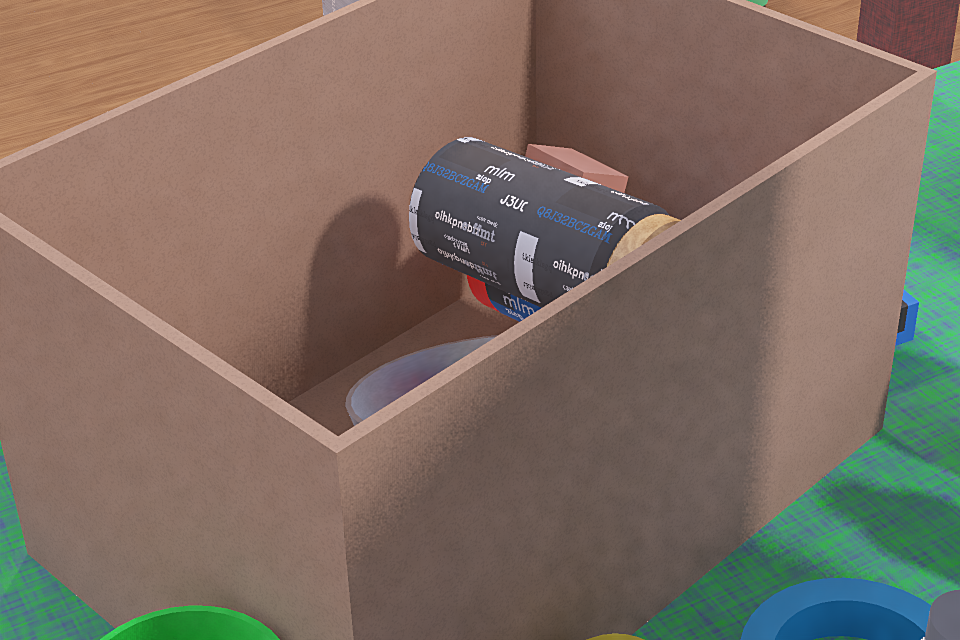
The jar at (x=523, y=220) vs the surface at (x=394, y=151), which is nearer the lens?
the jar at (x=523, y=220)

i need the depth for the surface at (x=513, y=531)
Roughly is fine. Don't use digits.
seventy-one centimetres

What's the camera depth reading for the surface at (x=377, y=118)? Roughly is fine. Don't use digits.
ninety-three centimetres

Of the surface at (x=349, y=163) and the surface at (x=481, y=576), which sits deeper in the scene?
the surface at (x=349, y=163)

